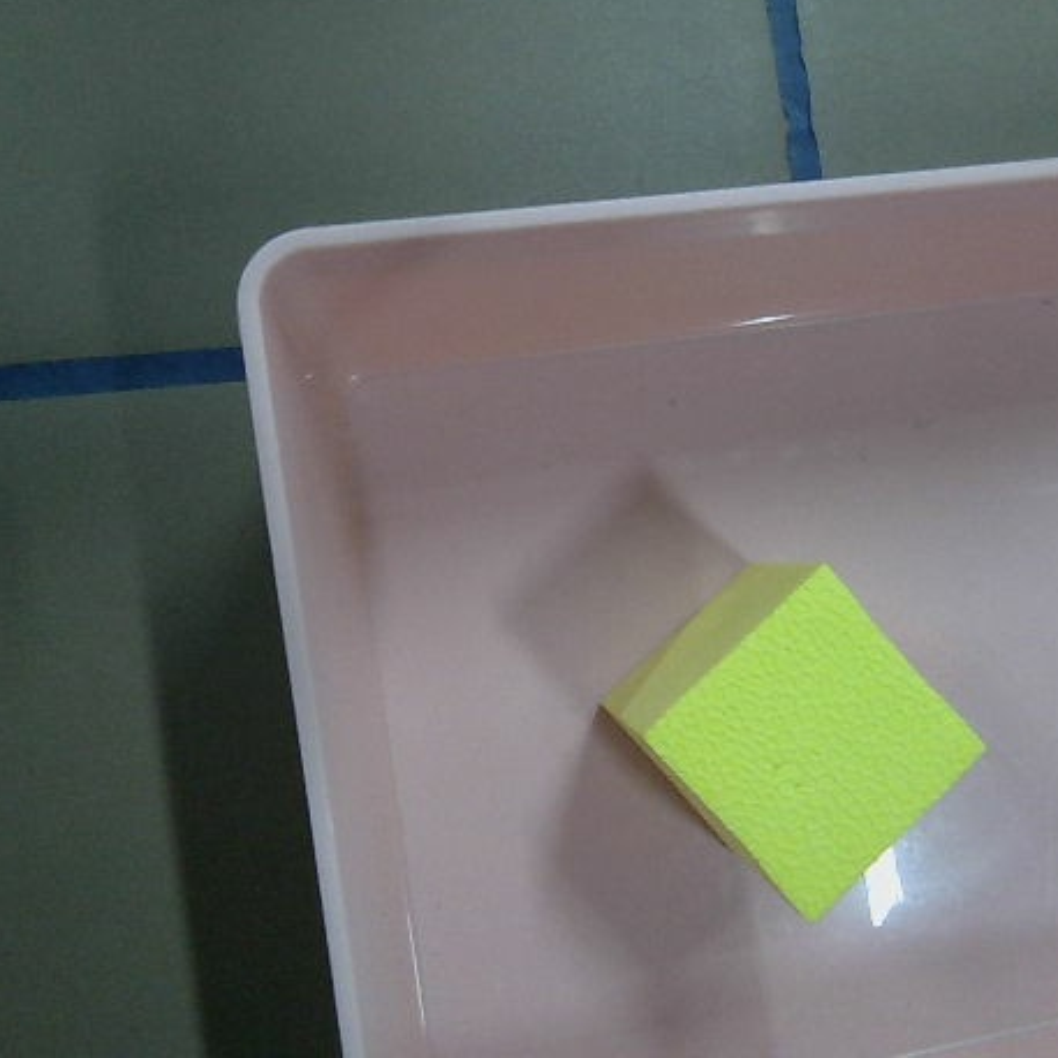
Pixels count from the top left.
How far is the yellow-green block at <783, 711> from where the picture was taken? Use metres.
0.256 metres.

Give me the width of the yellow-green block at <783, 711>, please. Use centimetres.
7.9 centimetres.

